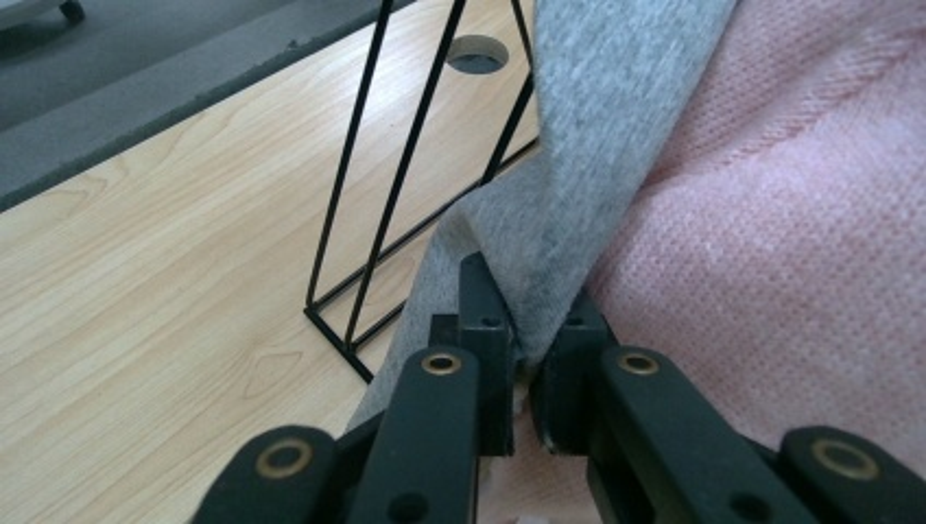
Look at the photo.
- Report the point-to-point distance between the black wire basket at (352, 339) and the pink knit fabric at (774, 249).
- around 19.1 cm
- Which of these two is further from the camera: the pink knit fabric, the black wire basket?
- the black wire basket
